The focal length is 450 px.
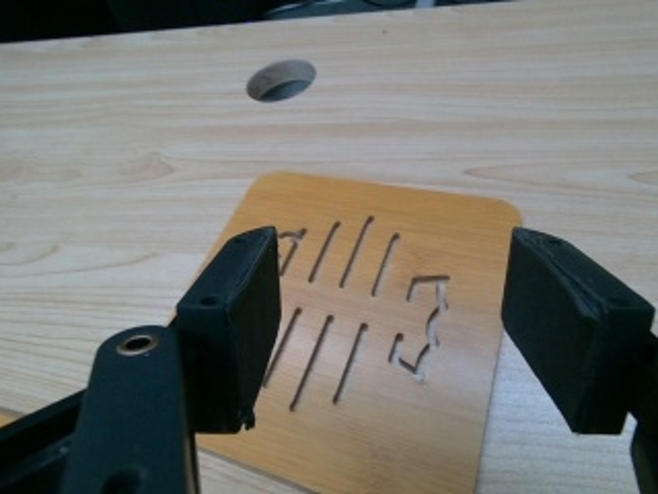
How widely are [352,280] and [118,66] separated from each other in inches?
11.98

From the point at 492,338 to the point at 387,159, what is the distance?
115mm

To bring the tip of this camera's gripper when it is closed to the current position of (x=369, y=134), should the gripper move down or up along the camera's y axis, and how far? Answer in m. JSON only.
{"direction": "up", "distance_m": 0.071}

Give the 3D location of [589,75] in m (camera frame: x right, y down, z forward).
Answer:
(0.150, -0.099, 0.247)

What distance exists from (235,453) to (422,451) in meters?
0.068

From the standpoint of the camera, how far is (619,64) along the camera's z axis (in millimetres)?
246

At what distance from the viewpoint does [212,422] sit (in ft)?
0.261

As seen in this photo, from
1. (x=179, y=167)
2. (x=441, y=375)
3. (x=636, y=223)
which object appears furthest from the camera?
(x=179, y=167)

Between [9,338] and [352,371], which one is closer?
[352,371]

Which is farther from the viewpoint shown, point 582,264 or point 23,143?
point 23,143

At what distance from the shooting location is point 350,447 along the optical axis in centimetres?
15.8

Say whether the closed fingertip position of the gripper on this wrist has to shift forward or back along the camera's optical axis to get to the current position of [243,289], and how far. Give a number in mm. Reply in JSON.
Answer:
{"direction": "back", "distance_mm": 31}

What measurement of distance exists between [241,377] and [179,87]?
30.9cm

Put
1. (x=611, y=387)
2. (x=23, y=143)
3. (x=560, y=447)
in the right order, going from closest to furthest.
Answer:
1. (x=611, y=387)
2. (x=560, y=447)
3. (x=23, y=143)

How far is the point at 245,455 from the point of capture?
0.165 meters

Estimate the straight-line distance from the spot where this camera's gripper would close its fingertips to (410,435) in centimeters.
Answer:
7.5

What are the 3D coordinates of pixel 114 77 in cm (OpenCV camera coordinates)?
(-17.1, -13.6, 36.7)

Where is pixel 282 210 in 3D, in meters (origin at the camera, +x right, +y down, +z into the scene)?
(-0.023, -0.018, 0.232)

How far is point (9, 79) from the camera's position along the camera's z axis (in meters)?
0.406

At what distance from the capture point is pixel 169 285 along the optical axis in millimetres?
223

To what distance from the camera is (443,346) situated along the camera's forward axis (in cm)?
17.0

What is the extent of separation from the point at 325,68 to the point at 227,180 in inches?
4.40

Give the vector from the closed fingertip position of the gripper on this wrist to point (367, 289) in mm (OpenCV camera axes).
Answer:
(1, 12, 81)

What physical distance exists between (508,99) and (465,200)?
8.2 cm

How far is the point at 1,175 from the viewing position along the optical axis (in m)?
0.316

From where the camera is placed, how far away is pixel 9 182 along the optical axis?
309mm

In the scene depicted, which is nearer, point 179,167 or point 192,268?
point 192,268
